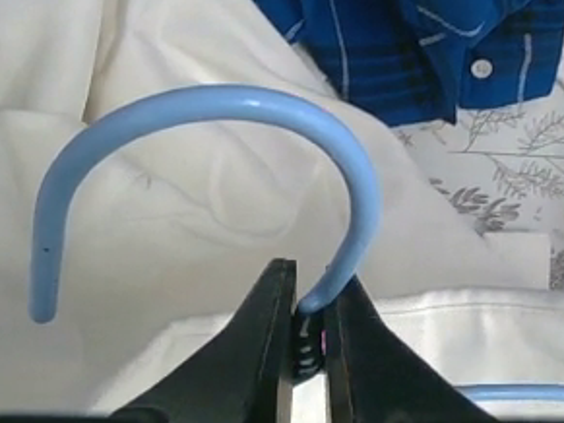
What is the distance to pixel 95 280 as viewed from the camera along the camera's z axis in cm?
32.1

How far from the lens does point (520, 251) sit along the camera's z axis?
0.447 metres

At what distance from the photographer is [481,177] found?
449mm

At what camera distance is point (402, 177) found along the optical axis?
382 millimetres

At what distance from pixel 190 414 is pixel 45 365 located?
24.3 cm

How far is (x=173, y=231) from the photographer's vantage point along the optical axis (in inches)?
13.34

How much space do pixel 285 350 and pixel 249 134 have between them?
0.265 meters

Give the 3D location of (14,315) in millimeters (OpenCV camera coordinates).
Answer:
(-104, 40, 301)

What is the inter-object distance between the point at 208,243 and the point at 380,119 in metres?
0.125

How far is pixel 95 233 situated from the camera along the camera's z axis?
32.2 cm

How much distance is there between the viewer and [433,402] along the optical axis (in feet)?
0.269

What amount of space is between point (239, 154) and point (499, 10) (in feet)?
0.491

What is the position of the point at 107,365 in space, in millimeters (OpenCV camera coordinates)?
(-71, 63, 314)

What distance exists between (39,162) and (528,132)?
0.298m

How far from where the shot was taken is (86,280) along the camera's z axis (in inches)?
12.59

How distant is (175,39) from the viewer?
0.346m

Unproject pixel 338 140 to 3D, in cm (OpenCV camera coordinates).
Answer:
(0.8, -1.0, 10.9)
